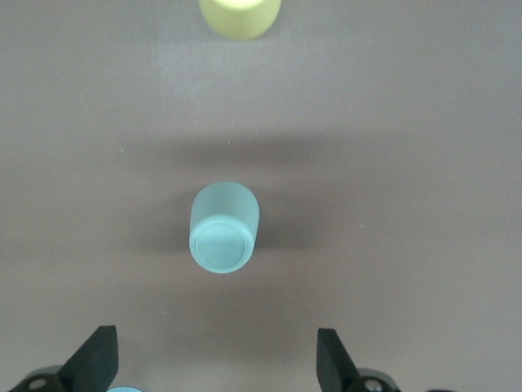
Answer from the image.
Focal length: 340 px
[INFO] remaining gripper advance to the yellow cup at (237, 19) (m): 0.122
